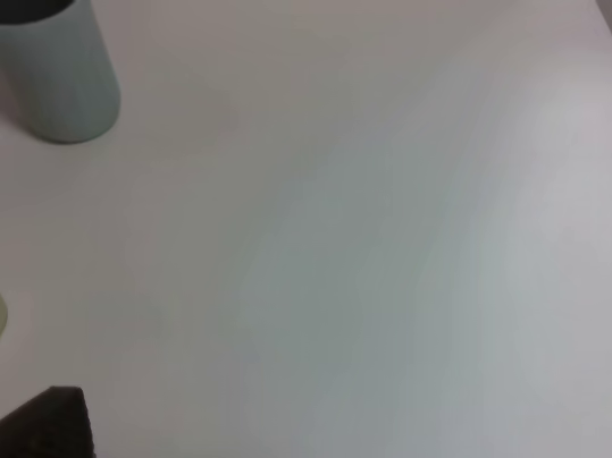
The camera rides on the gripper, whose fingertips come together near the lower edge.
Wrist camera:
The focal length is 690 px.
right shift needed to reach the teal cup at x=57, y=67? No
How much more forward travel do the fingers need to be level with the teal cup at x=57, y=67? Around 11.3 in
